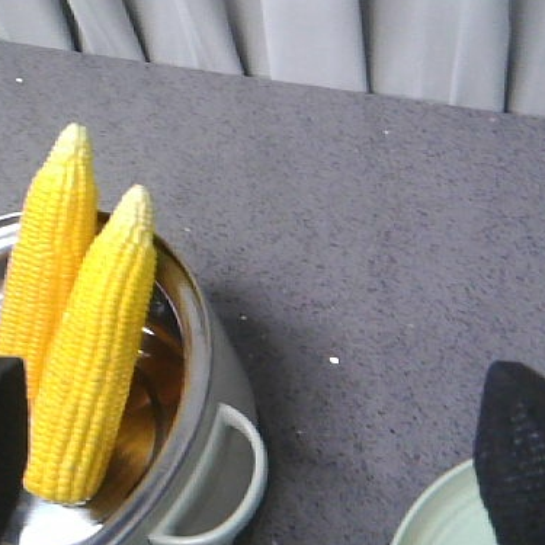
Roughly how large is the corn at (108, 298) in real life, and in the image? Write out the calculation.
Actual size ≈ 17.9 cm
Edge pixels: (54, 501), (138, 187)
Size in pixels = √((138 − 54)² + (501 − 187)²) = 325 px
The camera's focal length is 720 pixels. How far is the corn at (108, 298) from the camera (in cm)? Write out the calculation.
Distance from the camera = focal length × actual size ÷ size in pixels = 720 × 17.9 ÷ 325 = 39.7 cm
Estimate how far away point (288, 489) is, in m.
0.464
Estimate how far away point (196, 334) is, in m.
0.391
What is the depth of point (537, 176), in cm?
60.0
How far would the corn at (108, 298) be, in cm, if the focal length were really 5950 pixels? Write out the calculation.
Distance from the camera = focal length × actual size ÷ size in pixels = 5950 × 17.9 ÷ 325 = 327.7 cm
